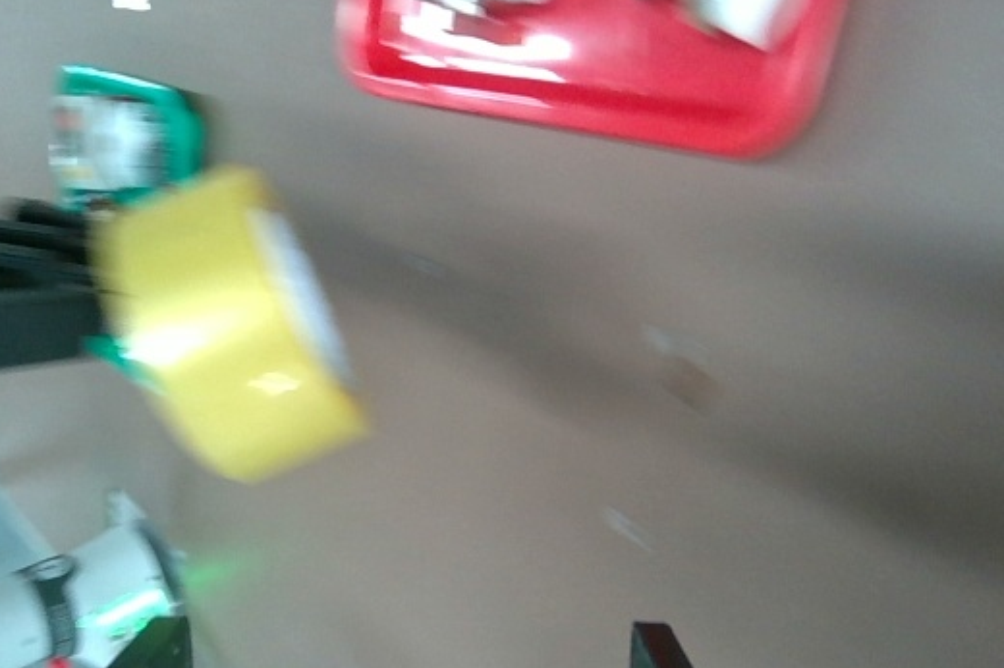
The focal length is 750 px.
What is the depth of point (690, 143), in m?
0.39
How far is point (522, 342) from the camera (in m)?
0.53
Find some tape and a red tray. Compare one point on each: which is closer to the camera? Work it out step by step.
Tape: pixel (217, 311), depth ≈ 26.4 cm
Red tray: pixel (607, 60), depth ≈ 43.9 cm
Compare the depths: 26.4 < 43.9
Answer: tape
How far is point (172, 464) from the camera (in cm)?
92.5
